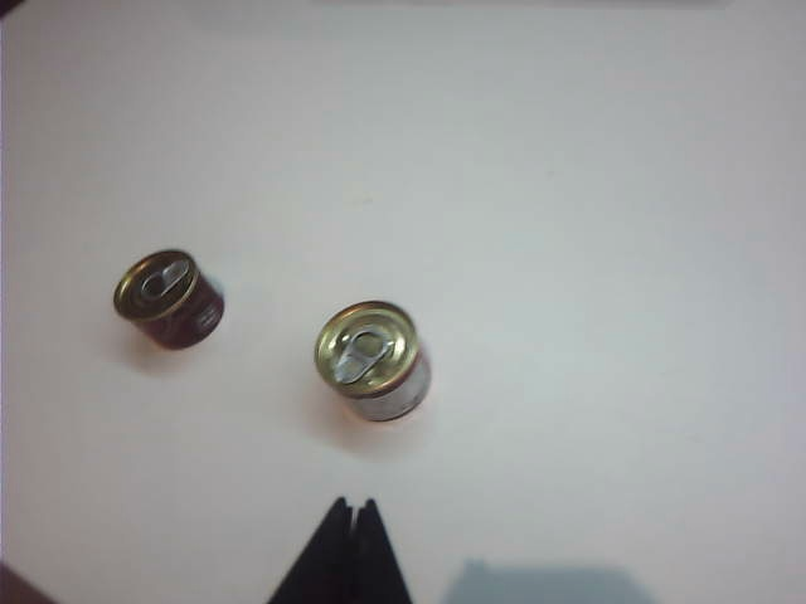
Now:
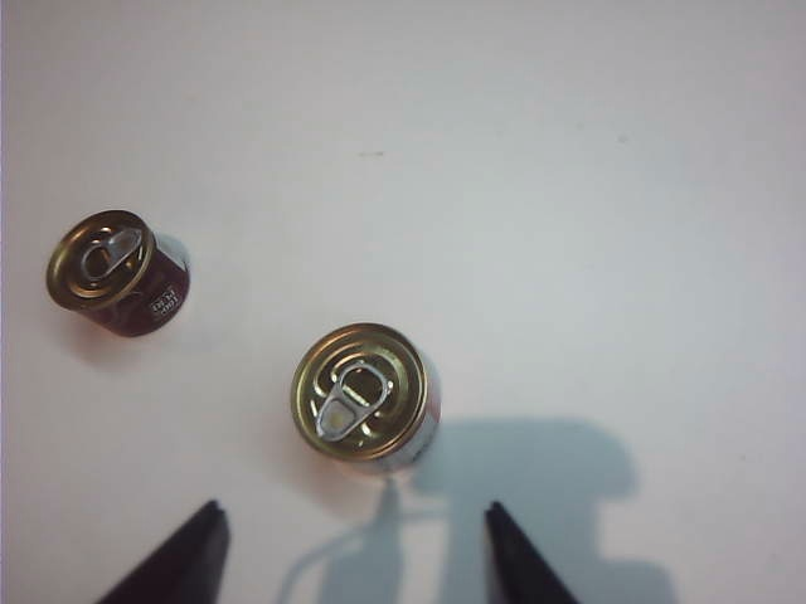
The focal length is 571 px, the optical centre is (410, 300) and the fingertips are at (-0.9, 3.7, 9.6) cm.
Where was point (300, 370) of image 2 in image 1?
[321, 336]
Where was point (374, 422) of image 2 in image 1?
[379, 367]
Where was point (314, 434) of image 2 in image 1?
[333, 380]
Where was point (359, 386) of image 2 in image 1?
[366, 345]
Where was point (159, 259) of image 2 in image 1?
[202, 283]
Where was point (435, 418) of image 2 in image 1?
[427, 370]
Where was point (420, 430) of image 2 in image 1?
[414, 374]
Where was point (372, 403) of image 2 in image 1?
[376, 354]
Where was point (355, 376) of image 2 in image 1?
[363, 338]
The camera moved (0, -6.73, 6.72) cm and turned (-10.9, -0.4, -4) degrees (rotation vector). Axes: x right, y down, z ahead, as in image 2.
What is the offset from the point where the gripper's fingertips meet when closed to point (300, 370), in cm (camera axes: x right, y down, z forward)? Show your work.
Same point in image 1: (321, 336)
Lens distortion: small
With the camera's turn undone = (321, 336) rotated by (10.9, 0.4, 4) degrees = (326, 221)
Disparity in y = 221 - 370 = -149 px
Pixels from centre = 221 - 300 = -79 px
Depth = (focal length * move down - pixels from centre * move ahead) / disparity = (571 * (-6.73) - (-79) * 6.72) / (-149) = (-3842.83 - (-530.88)) / (-149) = -3311.95 / (-149) = 22.2 cm
Right of the camera = (x - centre x) * depth / focal length = (300 - 410) * 22.2 / 571 = -4.3 cm
Down from the camera = (y - centre y) * depth / focal length = (370 - 300) * 22.2 / 571 = 2.7 cm
Offset = (right, down, depth) - fingertips = (-4.3, 2.7, 22.2) - (-0.9, 3.7, 9.6) = (-3.4, -1.0, 12.6) cm
Between the fingers? no
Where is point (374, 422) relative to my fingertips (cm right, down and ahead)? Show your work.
Same point in image 1: (379, 367)
Lens distortion: small
With the camera's turn undone = (379, 367) rotated by (10.9, 0.4, 4) degrees = (382, 256)
Disparity in y = 256 - 422 = -166 px
Pixels from centre = 256 - 300 = -44 px
Depth = (focal length * move down - pixels from centre * move ahead) / disparity = (571 * (-6.73) - (-44) * 6.72) / (-166) = (-3842.83 - (-295.68)) / (-166) = -3547.15 / (-166) = 21.4 cm
Right of the camera = (x - centre x) * depth / focal length = (374 - 410) * 21.4 / 571 = -1.3 cm
Down from the camera = (y - centre y) * depth / focal length = (422 - 300) * 21.4 / 571 = 4.6 cm
Offset = (right, down, depth) - fingertips = (-1.3, 4.6, 21.4) - (-0.9, 3.7, 9.6) = (-0.4, 0.9, 11.8) cm
Between the fingers? no
